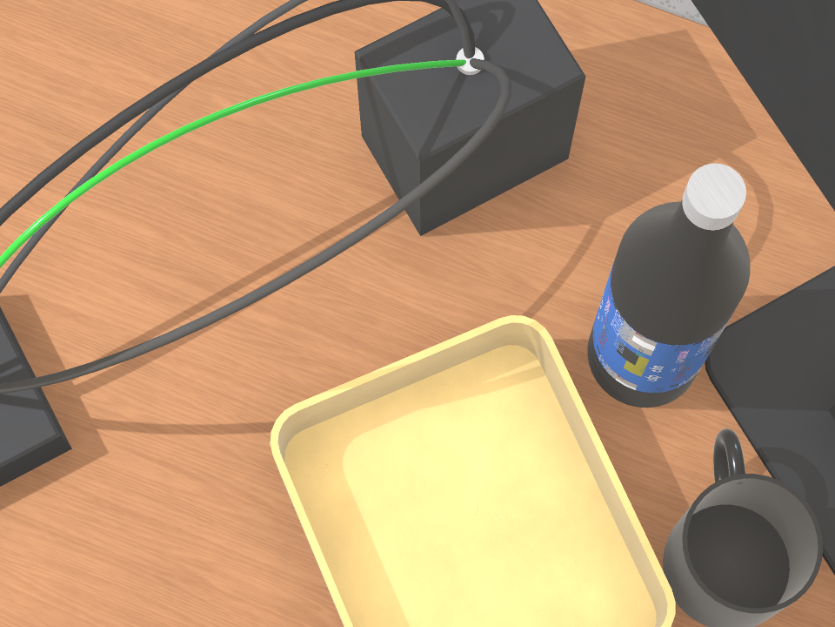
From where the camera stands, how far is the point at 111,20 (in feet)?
4.058

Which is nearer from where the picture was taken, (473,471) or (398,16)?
(473,471)

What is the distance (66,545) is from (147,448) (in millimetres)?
82

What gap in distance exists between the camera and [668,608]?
105.8 centimetres

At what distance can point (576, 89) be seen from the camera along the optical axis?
108.5 cm

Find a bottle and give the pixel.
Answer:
[671,292]

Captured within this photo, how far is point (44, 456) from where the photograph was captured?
3.701 ft

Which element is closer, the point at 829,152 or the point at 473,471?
the point at 829,152

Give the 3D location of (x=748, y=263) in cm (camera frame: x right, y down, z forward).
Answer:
(18.8, -2.8, 98.1)

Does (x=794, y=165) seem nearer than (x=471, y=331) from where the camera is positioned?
No

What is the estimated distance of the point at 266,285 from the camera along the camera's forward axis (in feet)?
3.217

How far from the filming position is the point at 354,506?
44.50 inches

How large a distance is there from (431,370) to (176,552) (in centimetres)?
20.5

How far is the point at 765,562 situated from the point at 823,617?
5.0cm

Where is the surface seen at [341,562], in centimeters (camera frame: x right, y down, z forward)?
(-4.9, 16.1, 112.0)

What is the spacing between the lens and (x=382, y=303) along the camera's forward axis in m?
1.174

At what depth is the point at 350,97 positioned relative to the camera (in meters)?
1.219

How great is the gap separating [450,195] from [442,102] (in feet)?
0.302
